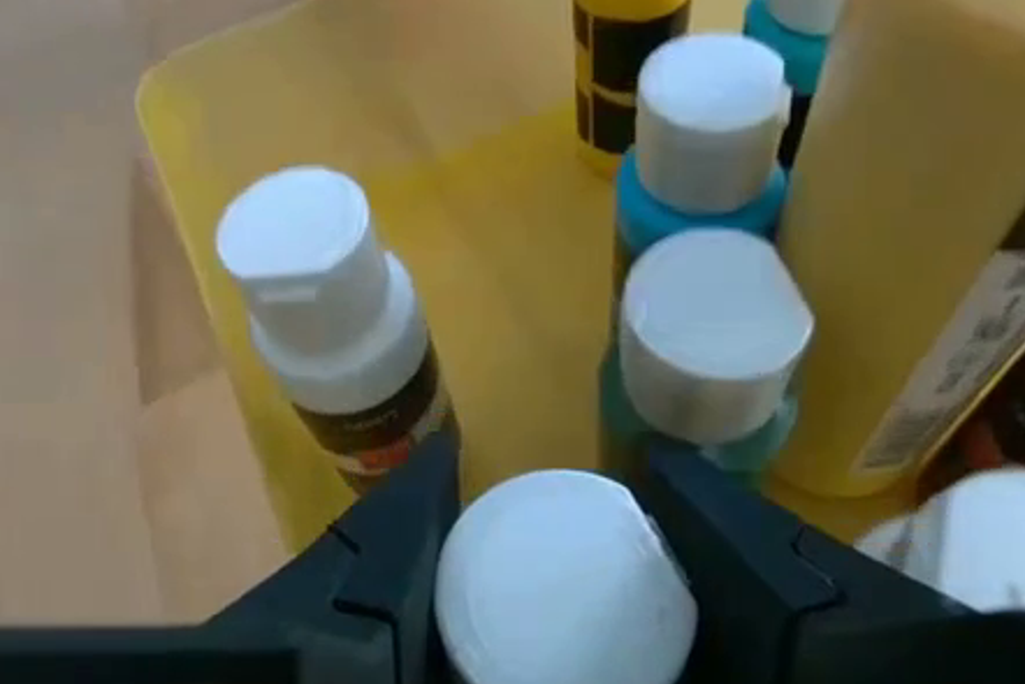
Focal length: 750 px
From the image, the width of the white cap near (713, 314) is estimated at 1.0 inches.
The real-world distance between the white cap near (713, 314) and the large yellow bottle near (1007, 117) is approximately 1.7 inches.
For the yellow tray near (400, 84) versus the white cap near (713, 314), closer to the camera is the white cap.
